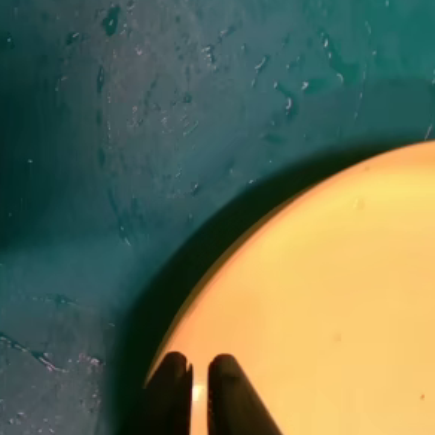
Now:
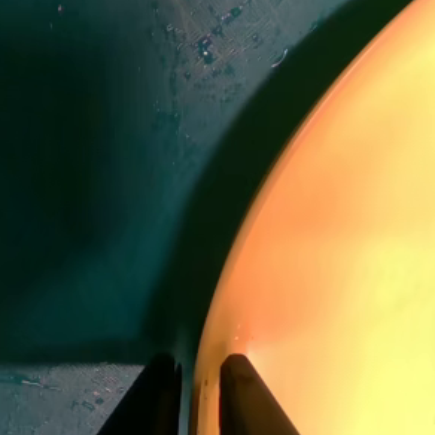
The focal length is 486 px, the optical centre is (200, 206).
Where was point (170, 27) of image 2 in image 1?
[187, 36]
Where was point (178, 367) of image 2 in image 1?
on the gripper
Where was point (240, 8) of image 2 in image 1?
[235, 26]
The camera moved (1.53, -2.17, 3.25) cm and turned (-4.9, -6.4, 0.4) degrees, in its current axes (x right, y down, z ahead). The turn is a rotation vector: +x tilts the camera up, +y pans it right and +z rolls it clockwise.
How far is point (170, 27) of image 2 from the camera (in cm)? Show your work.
In image 1: (187, 36)
Lens distortion: small
With the camera's turn undone = (187, 36) rotated by (4.9, 6.4, -0.4) degrees = (241, -13)
Parallax in x = 241 - 170 = 71 px
Pixels from centre = 241 - 200 = 41 px
Depth = (focal length * move right - pixels from centre * move ahead) / parallax = (486 * 1.53 - 41 * 3.25) / 71 = (743.58 - 133.25) / 71 = 610.33 / 71 = 8.6 cm
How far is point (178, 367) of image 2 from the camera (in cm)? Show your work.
In image 1: it moves with the camera, so can't triangulate
Depth by eye: about 10.3 cm
